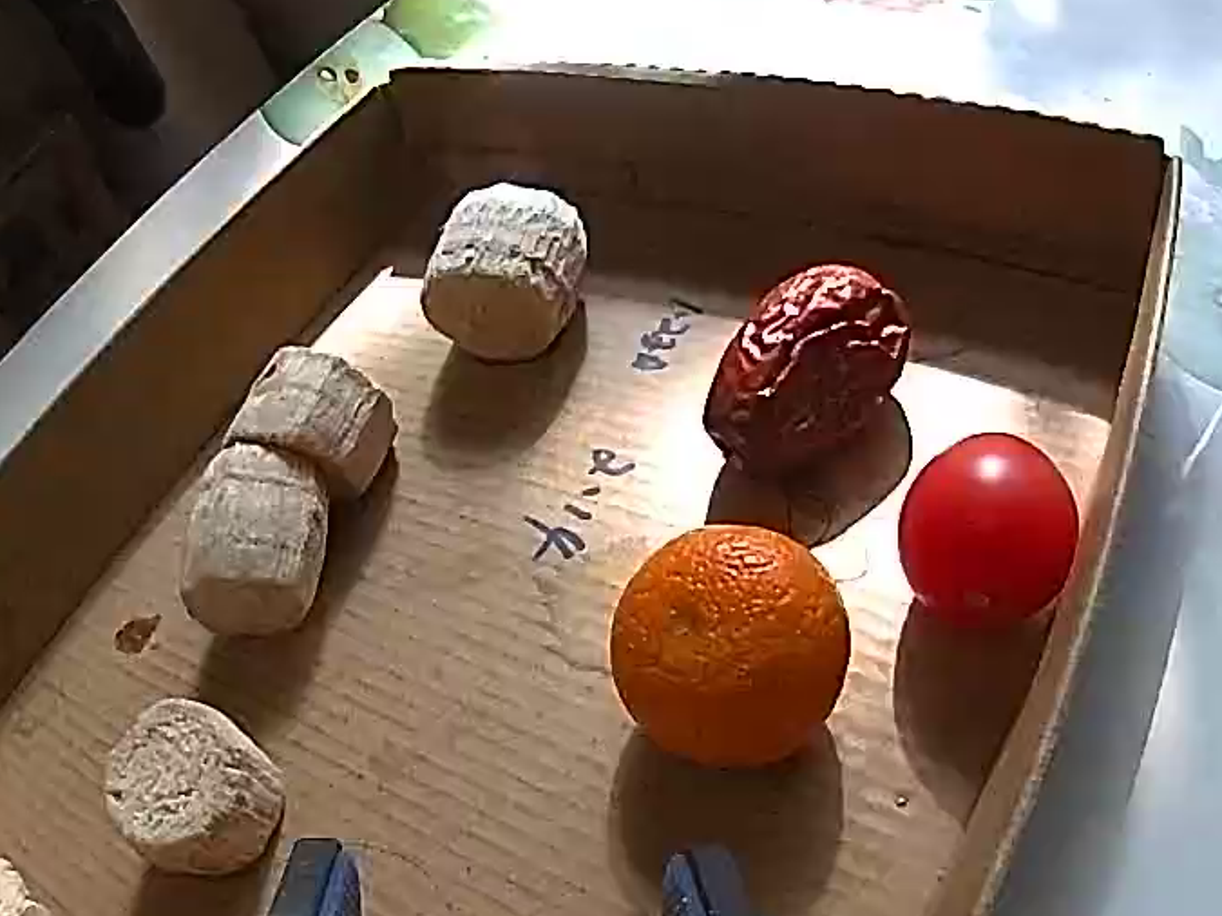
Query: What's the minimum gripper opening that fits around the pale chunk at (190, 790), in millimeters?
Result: 32 millimeters
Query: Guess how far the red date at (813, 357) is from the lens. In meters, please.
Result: 0.187 meters
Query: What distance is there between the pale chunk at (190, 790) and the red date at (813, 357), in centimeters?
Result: 13.0 centimeters
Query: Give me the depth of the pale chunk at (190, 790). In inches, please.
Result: 7.0 inches
